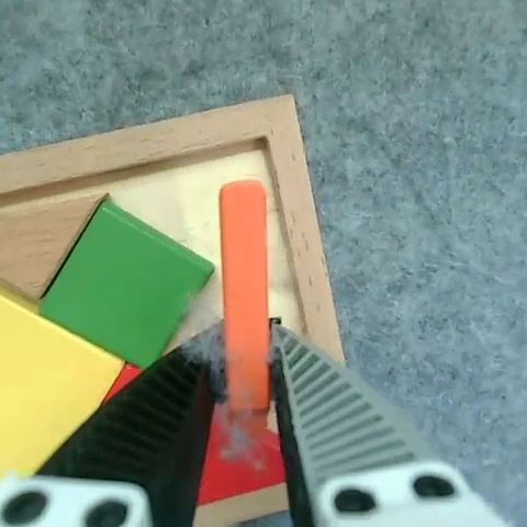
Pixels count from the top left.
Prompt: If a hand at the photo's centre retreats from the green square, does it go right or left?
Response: Right.

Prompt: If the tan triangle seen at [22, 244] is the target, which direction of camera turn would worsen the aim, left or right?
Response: Right.

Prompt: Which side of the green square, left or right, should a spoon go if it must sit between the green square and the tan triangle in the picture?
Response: Left.

